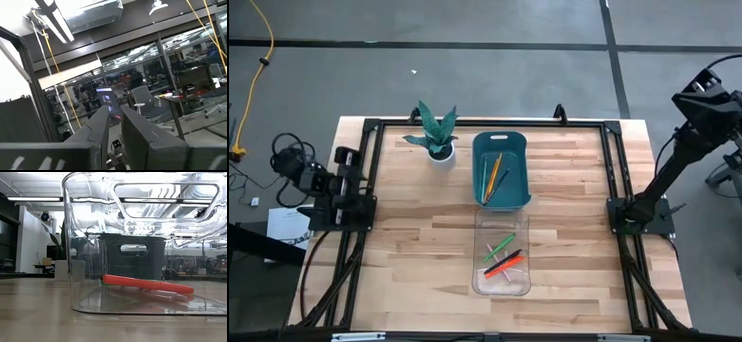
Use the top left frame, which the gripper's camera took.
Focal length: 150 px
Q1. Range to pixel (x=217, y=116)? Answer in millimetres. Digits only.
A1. 3844

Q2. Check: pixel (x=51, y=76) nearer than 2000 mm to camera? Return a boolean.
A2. false

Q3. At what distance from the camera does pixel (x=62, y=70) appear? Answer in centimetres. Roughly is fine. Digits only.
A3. 377

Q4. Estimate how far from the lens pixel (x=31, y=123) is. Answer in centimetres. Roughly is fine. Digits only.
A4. 322

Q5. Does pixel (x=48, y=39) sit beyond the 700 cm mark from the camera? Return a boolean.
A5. false

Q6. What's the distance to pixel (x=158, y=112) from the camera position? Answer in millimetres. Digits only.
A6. 3897

